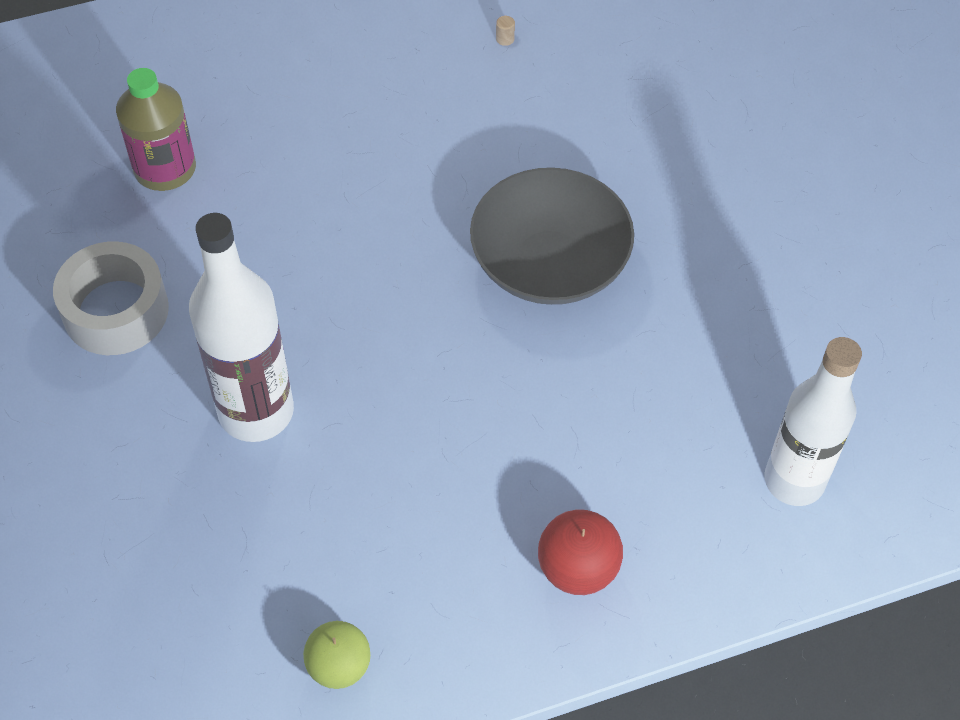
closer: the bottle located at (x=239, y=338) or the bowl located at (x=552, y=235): The bottle
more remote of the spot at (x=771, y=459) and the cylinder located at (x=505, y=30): The cylinder located at (x=505, y=30)
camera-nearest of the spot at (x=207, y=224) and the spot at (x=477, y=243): The spot at (x=207, y=224)
